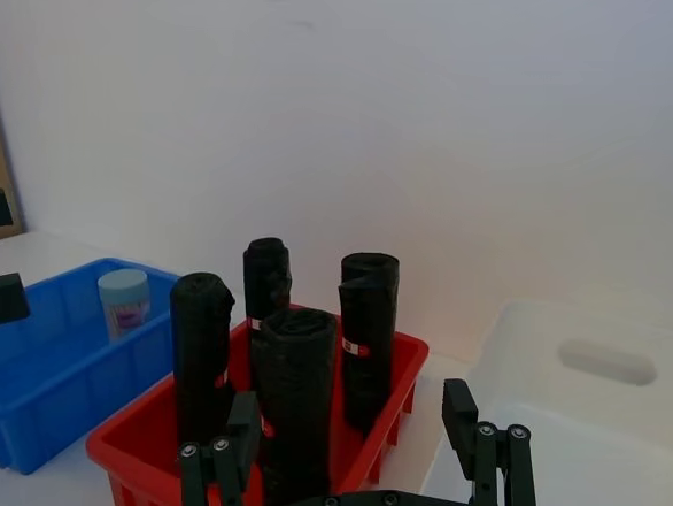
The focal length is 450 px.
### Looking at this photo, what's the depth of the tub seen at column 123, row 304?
47.6 centimetres

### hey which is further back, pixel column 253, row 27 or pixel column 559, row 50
Pixel column 253, row 27

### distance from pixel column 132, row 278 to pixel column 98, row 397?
13.8 centimetres

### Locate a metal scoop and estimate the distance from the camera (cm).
There isn't a metal scoop in this view.

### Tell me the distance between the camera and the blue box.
47.3 centimetres

